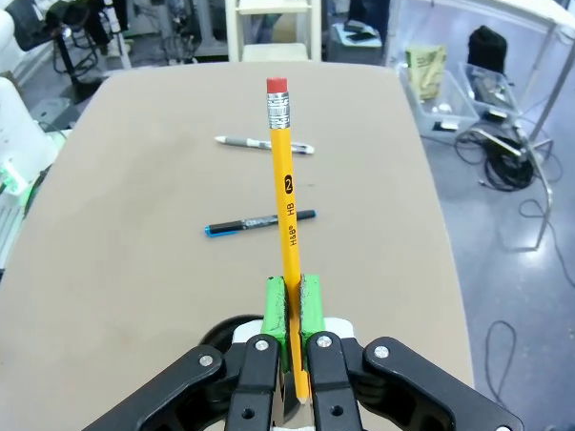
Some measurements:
- Compute the norm of the vector from the spot at (509, 166) to the dark pen at (261, 221). (in m)
- 1.85 m
- Which sits closer to the camera, the spot at (119, 304) or the spot at (509, 166), in this frame?
- The spot at (119, 304)
- Depth-wise, the spot at (477, 186) or the dark pen at (261, 221): which comes first?
- The dark pen at (261, 221)
- In terms of distance to the camera, which is greater: the spot at (12, 381) or the spot at (188, 42)?
- The spot at (188, 42)
